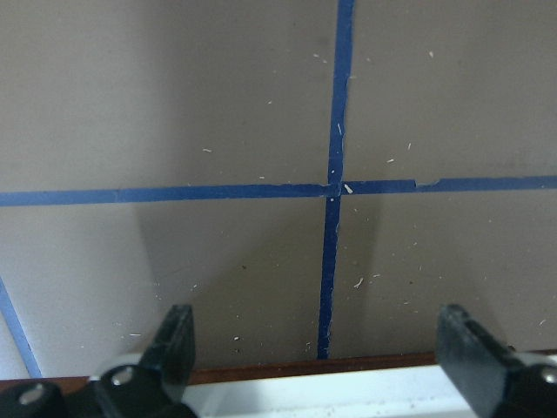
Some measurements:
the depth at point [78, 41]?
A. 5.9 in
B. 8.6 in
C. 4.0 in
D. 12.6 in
B
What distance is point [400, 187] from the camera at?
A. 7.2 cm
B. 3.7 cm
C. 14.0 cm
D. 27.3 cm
D
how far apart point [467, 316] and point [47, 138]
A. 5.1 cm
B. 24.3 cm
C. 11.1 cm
B
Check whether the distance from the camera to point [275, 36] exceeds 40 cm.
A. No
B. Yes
A
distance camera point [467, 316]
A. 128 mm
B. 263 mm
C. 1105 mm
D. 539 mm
A
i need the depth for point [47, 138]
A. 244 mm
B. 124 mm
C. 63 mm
A
